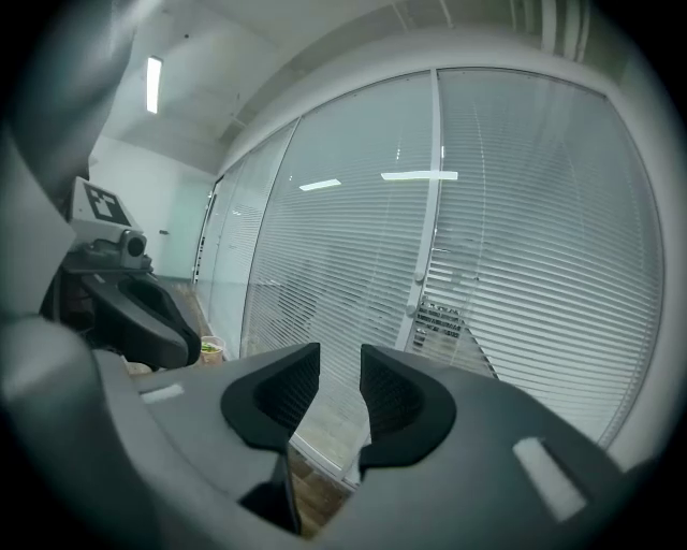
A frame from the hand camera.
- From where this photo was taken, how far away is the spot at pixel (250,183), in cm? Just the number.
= 118.3
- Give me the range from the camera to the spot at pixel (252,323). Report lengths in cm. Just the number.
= 90.6
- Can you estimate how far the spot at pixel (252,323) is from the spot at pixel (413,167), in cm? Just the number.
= 114.3
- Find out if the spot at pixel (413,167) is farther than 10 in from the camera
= yes
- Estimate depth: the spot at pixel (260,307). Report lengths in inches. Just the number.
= 34.2
